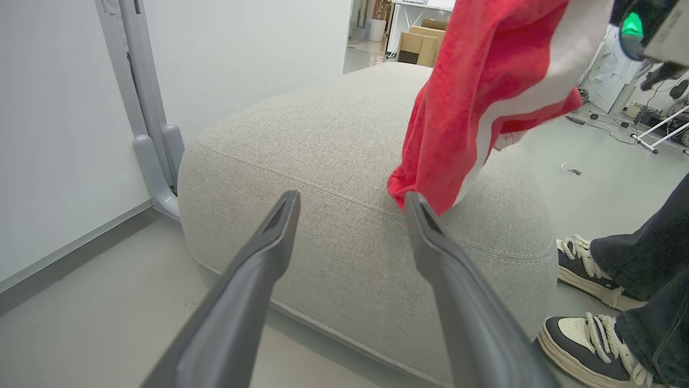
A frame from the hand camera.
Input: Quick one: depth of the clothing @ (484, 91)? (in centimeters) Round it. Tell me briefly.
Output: The clothing @ (484, 91) sits about 14 cm away.
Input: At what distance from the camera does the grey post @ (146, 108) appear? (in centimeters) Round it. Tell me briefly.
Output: It's roughly 55 cm from the lens.
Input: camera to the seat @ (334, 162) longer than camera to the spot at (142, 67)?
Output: No
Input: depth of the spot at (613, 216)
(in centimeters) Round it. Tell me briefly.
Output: Estimated at 108 cm.
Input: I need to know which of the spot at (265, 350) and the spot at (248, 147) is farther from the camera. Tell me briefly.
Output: I think the spot at (265, 350).
